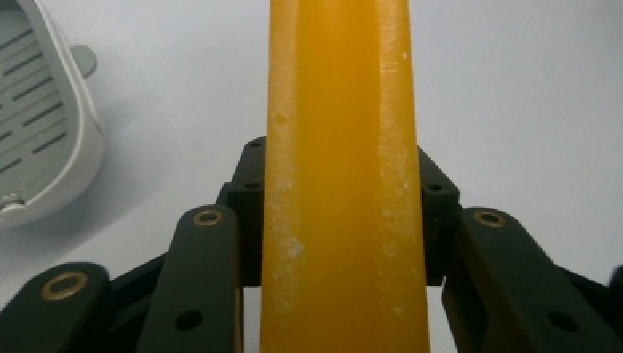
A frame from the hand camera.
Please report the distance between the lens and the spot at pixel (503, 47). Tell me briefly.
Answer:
280 millimetres, roughly.
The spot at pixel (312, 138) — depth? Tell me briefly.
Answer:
Depth: 75 millimetres.
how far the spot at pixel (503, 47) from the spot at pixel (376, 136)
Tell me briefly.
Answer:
267 millimetres
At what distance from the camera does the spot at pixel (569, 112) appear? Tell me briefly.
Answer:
Maybe 269 millimetres.
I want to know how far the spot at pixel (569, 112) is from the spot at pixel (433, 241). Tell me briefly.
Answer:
approx 261 millimetres
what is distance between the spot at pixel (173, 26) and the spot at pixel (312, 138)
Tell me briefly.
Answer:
approx 217 millimetres
